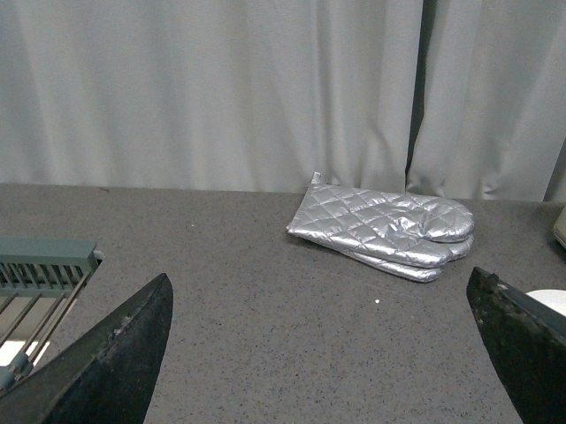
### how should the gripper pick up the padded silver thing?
Pinch a fold or raised edge gently, since it looks soft and floppy.

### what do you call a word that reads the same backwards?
a palindrome

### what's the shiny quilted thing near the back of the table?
a folded silver padded sheet or pouch

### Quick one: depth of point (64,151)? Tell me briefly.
62.8 cm from the camera.

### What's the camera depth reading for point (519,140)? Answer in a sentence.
Its depth is about 59.2 cm.

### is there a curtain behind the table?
yes, a pale one

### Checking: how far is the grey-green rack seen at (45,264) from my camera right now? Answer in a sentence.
I'd say 49.6 cm.

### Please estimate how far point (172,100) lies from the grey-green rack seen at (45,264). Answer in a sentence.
It comes to 31.0 cm.

